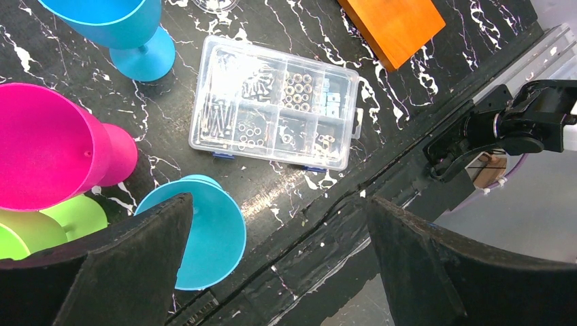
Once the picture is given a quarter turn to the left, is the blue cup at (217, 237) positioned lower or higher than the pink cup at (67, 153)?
higher
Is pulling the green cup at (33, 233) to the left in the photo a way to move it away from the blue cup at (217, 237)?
yes
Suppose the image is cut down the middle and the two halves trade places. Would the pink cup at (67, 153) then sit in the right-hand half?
yes
